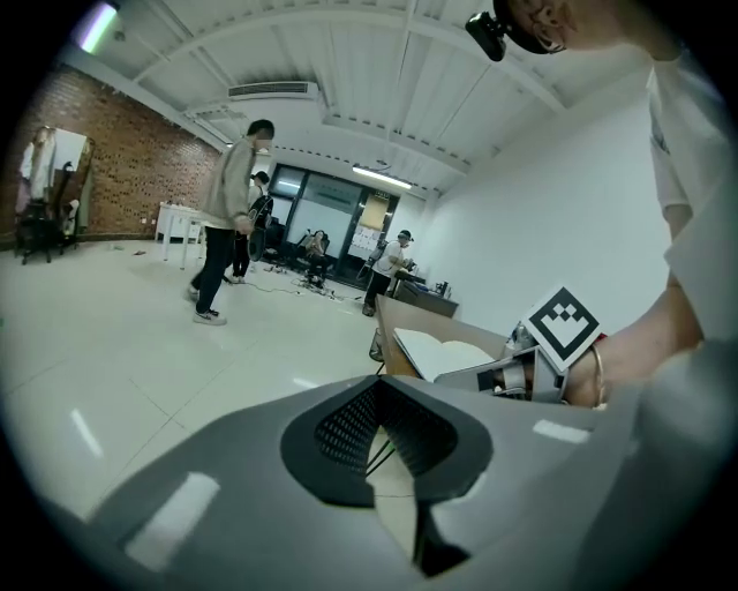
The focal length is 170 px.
Q1. I'd like the distance from the camera to the spot at (454, 281).
A1. The spot at (454, 281) sits about 1.96 m away.

Q2. Find the difference in distance from the camera, the spot at (359, 343) versus the spot at (226, 410).
A2. By about 1.18 m.

Q3. How much distance separates the camera from the spot at (392, 249)?
A3. I'd say 2.63 m.

Q4. Let me know the depth of the spot at (446, 192).
A4. 3.08 m from the camera.

Q5. How far off is the spot at (273, 269) from whoever took this picture?
A5. It's about 3.25 m away.

Q6. i need the depth for the spot at (423, 263)
A6. Looks like 3.18 m.

Q7. The spot at (423, 263) to the spot at (273, 269), how far?
A7. It's about 2.97 m.

